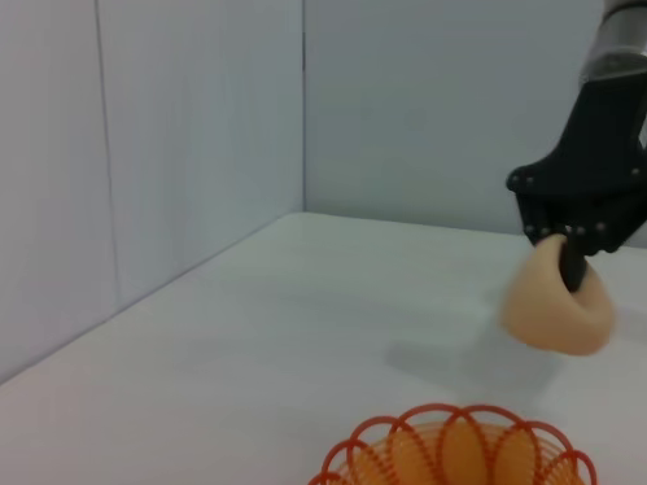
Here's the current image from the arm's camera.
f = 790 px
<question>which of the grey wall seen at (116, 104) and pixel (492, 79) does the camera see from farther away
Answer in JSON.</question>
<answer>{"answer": "pixel (492, 79)"}</answer>
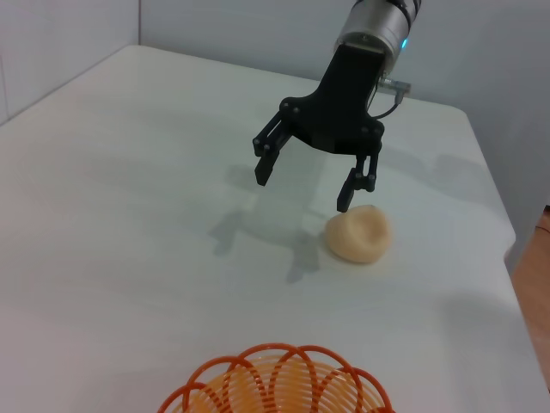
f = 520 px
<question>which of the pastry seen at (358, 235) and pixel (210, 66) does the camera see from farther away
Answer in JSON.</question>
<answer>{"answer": "pixel (210, 66)"}</answer>
